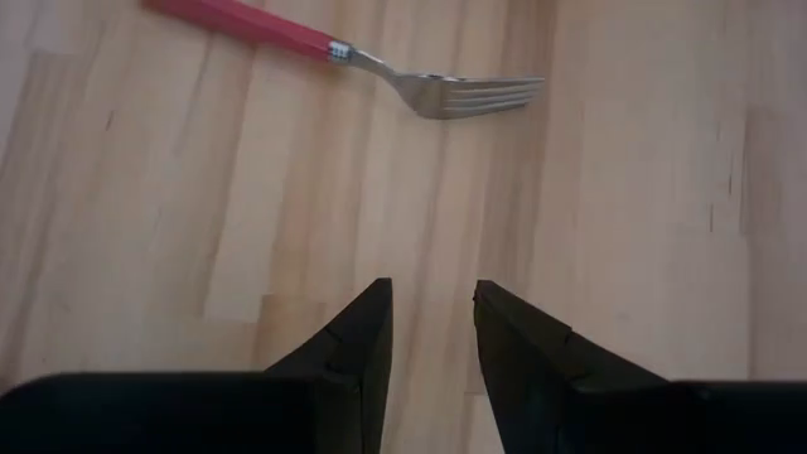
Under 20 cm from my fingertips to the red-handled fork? yes
